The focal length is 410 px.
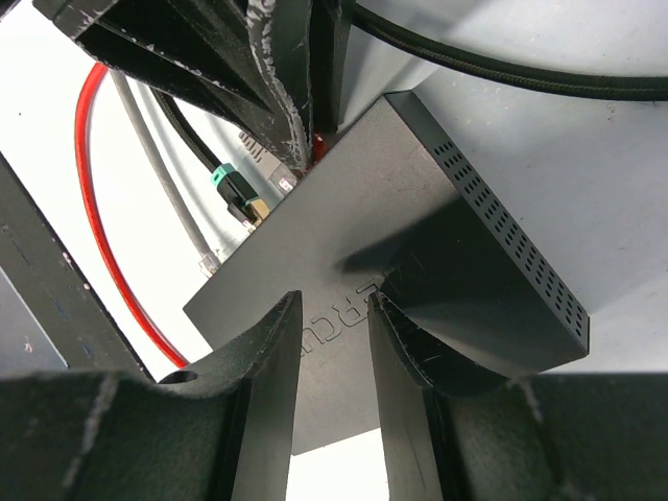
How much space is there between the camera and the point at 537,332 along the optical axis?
126 mm

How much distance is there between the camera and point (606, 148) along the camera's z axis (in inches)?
4.75

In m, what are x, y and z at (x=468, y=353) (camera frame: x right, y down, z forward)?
(0.045, 0.034, 0.141)

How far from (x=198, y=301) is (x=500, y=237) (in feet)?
0.497

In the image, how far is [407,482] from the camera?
0.248 feet

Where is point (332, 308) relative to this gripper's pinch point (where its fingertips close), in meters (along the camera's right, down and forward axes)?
(-0.001, 0.005, 0.017)

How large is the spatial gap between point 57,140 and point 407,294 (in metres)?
0.262

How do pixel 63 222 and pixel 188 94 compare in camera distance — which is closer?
pixel 188 94

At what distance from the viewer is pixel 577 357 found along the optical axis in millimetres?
122

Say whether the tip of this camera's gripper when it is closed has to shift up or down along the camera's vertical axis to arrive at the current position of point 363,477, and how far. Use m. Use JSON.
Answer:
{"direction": "down", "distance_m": 0.113}

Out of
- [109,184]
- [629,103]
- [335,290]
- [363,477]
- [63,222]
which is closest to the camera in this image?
[629,103]

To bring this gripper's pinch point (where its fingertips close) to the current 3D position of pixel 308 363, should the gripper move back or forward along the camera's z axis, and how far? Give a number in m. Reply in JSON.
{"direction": "forward", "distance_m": 0.036}

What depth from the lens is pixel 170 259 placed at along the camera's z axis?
0.254 meters

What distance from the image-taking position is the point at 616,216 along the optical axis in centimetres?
12.5

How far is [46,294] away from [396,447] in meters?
0.389

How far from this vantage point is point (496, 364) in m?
0.137

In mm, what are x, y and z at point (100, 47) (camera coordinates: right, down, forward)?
(-63, -54, 106)

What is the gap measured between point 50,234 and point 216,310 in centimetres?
20.8

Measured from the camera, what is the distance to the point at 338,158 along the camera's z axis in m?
0.139

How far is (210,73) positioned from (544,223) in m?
0.114

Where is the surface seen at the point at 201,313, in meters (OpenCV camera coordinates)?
(-0.071, 0.031, 0.213)

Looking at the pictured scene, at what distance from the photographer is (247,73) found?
0.107 meters

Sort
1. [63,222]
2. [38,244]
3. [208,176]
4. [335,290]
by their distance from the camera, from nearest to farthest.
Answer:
[335,290] < [208,176] < [63,222] < [38,244]

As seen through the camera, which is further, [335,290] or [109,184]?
[109,184]

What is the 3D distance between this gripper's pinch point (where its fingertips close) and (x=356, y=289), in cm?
1.1

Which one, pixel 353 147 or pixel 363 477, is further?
pixel 363 477
